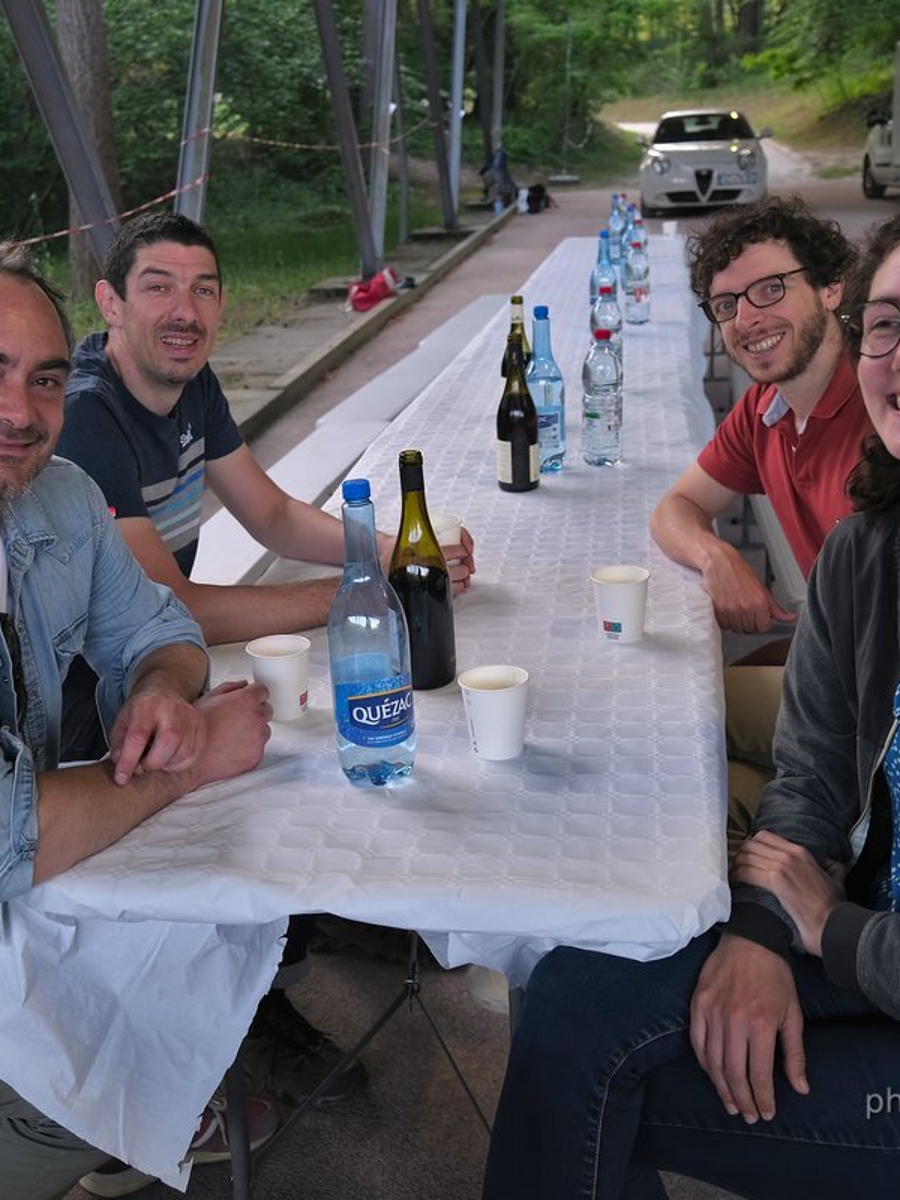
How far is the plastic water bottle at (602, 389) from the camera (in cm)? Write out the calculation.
Edges: (602, 328), (601, 466)
Real span: about 33.6 cm
Span in pixels = sqrt((602 - 601)^2 + (466 - 328)^2) = 138 px
Focal length: about 1310 px
Depth = focal length * real span / span in pixels = 1310 * 33.6 / 138 = 319.0 cm
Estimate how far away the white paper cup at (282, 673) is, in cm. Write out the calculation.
Edges: (278, 635), (278, 722)
Real span: about 11.9 cm
Span in pixels = 722 - 635 = 87 px
Depth = focal length * real span / span in pixels = 1310 * 11.9 / 87 = 179.2 cm
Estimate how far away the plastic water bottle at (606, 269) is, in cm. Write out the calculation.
Edges: (603, 229), (595, 301)
Real span: about 27.4 cm
Span in pixels = sqrt((603 - 595)^2 + (301 - 229)^2) = 72 px
Depth = focal length * real span / span in pixels = 1310 * 27.4 / 72 = 498.5 cm
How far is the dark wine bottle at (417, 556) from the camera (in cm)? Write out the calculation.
Edges: (400, 452), (452, 683)
Real span: about 35.3 cm
Span in pixels = sqrt((452 - 400)^2 + (683 - 452)^2) = 237 px
Depth = focal length * real span / span in pixels = 1310 * 35.3 / 237 = 195.1 cm
